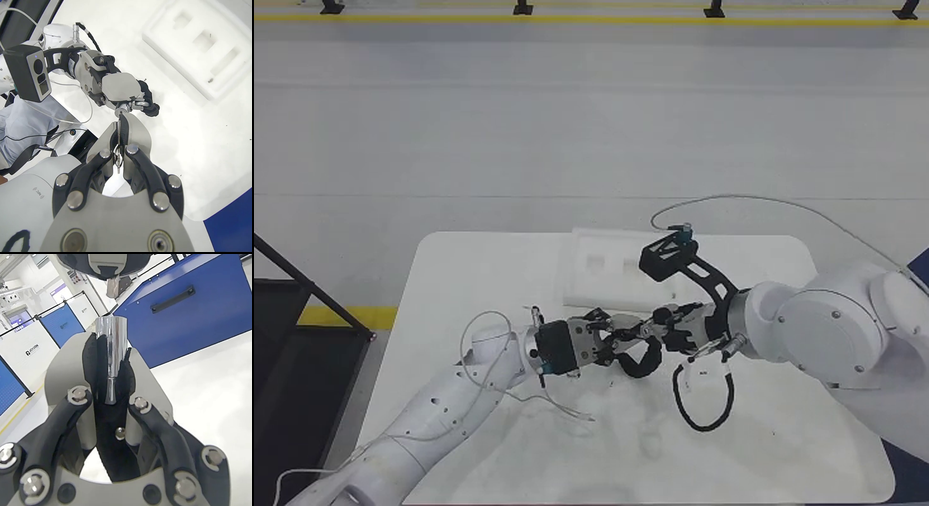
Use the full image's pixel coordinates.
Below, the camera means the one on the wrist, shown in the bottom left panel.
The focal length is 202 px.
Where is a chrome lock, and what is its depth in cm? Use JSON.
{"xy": [111, 333], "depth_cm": 12.1}
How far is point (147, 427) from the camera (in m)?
0.079
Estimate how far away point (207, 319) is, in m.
0.619
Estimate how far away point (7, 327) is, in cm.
581.3
